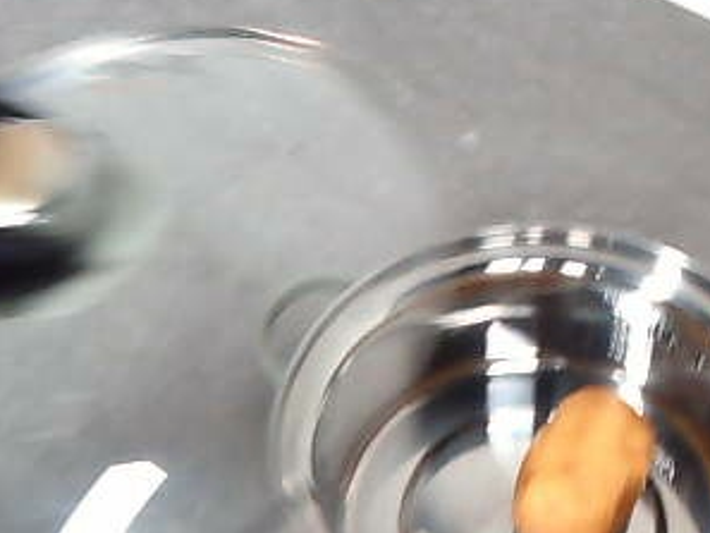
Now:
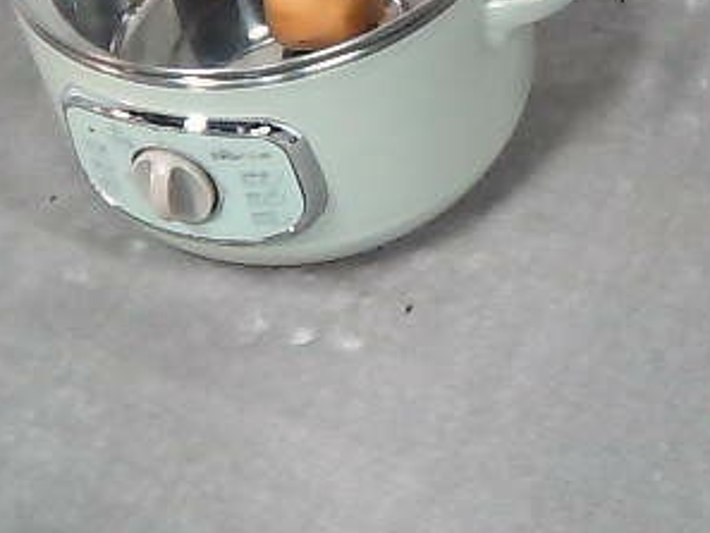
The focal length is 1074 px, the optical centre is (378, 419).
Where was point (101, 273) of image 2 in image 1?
out of view
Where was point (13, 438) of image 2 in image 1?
out of view
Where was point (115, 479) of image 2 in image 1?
out of view
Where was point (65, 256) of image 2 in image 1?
out of view
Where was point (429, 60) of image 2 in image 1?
out of view
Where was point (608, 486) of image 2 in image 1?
out of view
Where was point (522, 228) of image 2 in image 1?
out of view
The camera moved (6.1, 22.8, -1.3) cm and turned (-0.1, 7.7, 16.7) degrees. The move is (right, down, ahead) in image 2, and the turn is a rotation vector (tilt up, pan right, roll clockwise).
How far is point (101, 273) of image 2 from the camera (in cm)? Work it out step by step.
In image 1: out of view, so can't triangulate
Depth ≈ 56.2 cm
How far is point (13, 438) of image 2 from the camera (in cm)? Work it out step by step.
In image 1: out of view, so can't triangulate
Depth ≈ 51.8 cm
